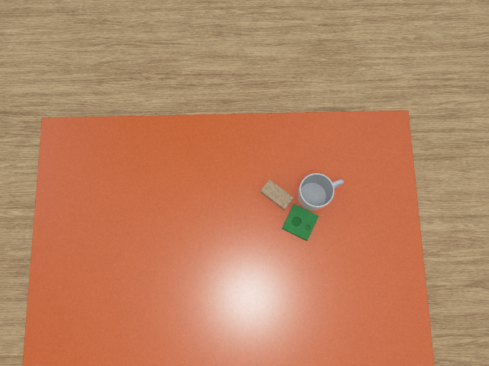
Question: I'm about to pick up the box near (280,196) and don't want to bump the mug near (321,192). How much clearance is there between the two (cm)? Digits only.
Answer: 1.0

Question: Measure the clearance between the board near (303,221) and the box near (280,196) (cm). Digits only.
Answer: 0.8

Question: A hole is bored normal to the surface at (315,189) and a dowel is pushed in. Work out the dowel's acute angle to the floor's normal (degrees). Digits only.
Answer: 1

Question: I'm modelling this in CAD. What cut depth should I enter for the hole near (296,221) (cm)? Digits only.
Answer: 0.9

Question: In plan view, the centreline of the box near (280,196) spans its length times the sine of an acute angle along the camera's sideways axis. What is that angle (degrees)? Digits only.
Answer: 51

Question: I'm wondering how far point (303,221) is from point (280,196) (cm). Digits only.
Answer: 8.0

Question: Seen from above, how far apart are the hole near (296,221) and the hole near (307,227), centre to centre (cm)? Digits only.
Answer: 2.9

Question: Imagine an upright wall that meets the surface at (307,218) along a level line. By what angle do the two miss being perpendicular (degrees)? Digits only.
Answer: 0

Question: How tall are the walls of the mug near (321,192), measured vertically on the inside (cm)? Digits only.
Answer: 7.3

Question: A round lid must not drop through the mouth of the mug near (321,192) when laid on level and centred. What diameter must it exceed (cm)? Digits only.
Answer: 7.1

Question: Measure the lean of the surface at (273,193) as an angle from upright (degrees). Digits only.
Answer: 89

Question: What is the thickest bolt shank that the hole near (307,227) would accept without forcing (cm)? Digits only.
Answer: 1.3

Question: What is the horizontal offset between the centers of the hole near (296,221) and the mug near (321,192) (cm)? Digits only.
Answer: 7.4

